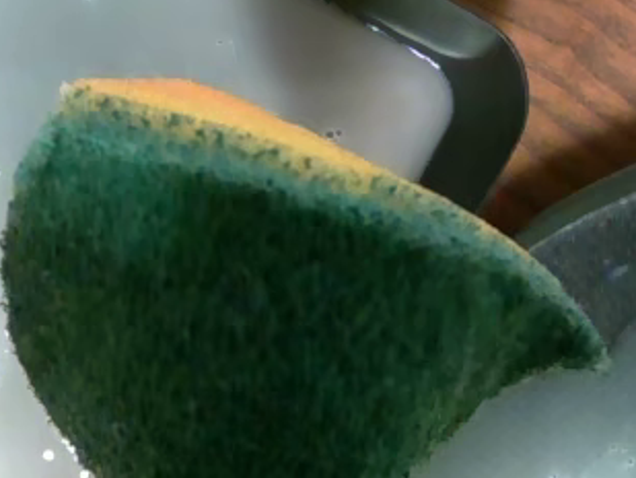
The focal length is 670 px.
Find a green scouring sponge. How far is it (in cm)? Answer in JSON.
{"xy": [276, 314], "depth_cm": 6.4}
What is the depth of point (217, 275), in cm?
6.4
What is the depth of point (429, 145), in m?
0.229
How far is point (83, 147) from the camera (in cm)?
6.8
